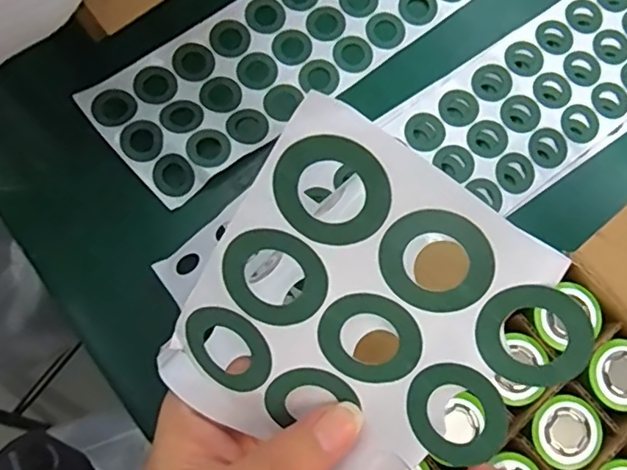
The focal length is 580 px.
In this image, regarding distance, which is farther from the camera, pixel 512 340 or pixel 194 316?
pixel 512 340

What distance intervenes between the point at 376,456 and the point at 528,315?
0.11m

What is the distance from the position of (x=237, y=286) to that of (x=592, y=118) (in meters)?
0.36

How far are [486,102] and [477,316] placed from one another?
12.51 inches

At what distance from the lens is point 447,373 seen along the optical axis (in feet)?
0.55

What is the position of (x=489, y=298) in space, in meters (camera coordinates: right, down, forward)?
(0.049, 0.018, 0.155)

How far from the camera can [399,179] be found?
15.0 cm

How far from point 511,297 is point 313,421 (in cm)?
7.7

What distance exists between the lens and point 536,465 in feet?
0.81

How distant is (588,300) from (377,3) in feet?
1.03

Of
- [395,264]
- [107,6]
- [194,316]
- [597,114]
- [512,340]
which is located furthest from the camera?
[597,114]

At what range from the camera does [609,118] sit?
1.403 ft

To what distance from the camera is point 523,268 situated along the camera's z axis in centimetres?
15.0

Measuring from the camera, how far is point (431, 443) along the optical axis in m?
0.17

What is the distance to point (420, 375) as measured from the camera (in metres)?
0.17

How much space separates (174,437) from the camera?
0.21m

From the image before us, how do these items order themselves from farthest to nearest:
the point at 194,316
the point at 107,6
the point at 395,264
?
the point at 107,6 > the point at 194,316 > the point at 395,264

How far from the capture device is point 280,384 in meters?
0.19

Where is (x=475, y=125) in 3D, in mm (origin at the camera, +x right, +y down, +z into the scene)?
(126, -84, 434)

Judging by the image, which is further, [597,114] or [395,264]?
[597,114]

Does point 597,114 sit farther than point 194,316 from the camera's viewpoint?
Yes

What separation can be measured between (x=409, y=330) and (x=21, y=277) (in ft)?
1.77

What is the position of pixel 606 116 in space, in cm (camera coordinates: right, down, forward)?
(23.1, -9.3, 42.8)
